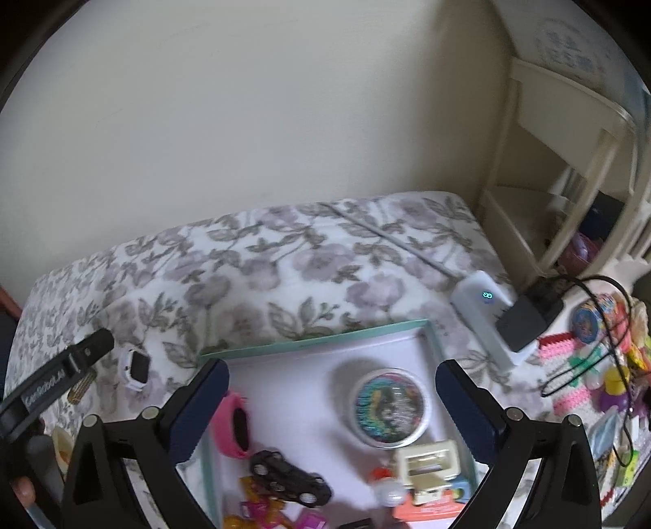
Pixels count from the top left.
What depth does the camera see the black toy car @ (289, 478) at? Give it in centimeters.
15.6 cm
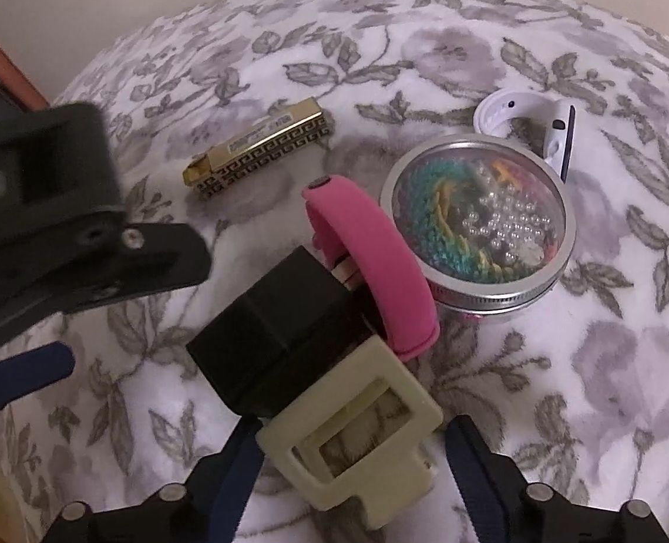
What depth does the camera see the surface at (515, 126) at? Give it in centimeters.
16.3 cm
